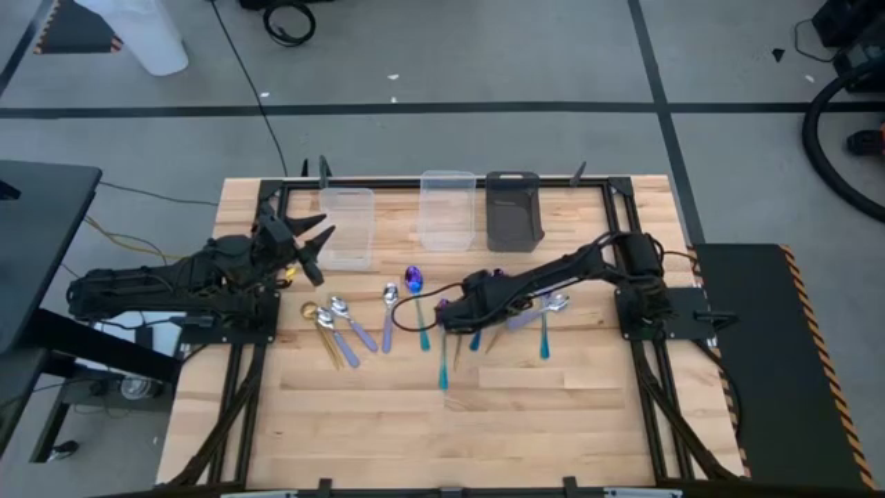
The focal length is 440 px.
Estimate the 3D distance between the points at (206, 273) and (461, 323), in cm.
46.2
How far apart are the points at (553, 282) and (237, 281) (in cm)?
54.2
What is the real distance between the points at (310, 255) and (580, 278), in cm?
47.8
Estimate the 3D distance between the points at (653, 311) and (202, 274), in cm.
86.1
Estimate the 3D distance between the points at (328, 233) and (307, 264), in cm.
8.3
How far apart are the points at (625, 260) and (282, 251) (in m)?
0.580
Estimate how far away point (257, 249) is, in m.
0.790
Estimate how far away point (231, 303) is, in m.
0.896
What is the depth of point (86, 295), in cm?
76.2
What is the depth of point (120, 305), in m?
0.830
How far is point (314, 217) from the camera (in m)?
0.852
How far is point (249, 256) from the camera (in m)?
0.735
